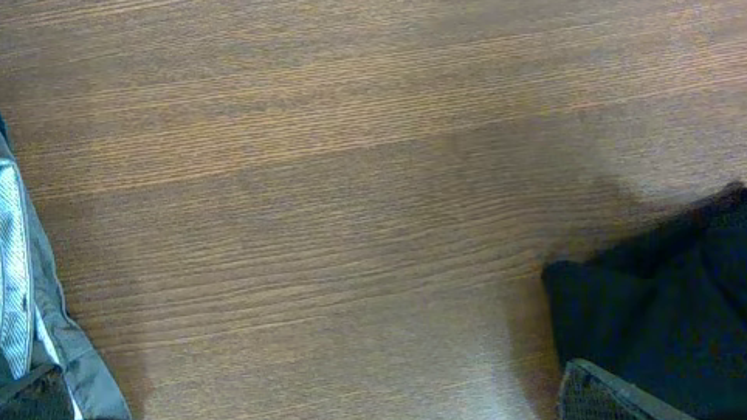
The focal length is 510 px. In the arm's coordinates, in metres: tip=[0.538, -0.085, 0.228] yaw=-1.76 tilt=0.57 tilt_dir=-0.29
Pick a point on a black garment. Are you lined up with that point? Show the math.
Black garment: at (684, 309)
Spot straight below the gripper: (293, 301)
Gap right in the picture ≈ 0.243 m
Gap up in the picture ≈ -0.002 m
Picture right, in the arm's axes = (cos(yaw), sin(yaw)) = (cos(-1.76), sin(-1.76)) = (-0.188, -0.982)
Picture up, in the arm's axes = (-sin(yaw), cos(yaw)) = (0.982, -0.188)
Move = gap right × picture right + gap up × picture up = 0.243 × (-0.188, -0.982) + (-0.002) × (0.982, -0.188) = (-0.048, -0.238) m
Goal = tip + move = (0.538, -0.085) + (-0.048, -0.238) = (0.490, -0.323) m
Distance to move = √((-0.048)² + (-0.238)²) = 0.243 m
Lined up (within 0.02 m)? 0.243 ≥ 0.02, so no
